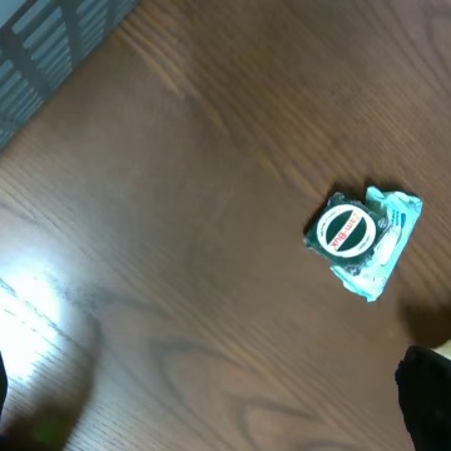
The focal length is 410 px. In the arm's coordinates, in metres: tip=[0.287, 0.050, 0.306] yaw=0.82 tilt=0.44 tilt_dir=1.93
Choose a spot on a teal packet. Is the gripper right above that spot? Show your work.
Teal packet: at (358, 233)
Where the gripper would land: (130, 239)
Error right in the picture ~ 0.225 m
Error up in the picture ~ 0.008 m
Picture right, in the arm's axes = (cos(yaw), sin(yaw)) = (cos(0.82), sin(0.82)) = (0.682, 0.731)
Picture up, in the arm's axes = (-sin(yaw), cos(yaw)) = (-0.731, 0.682)
Move = error right * picture right + error up * picture up = 0.225 * (0.682, 0.731) + 0.008 * (-0.731, 0.682) = (0.148, 0.170) m
Target = tip + move = (0.287, 0.050) + (0.148, 0.170) = (0.435, 0.220) m
Distance to move = sqrt(0.148**2 + 0.170**2) = 0.225 m
Lined up (within 0.02 m)? 0.225 >= 0.02, so no
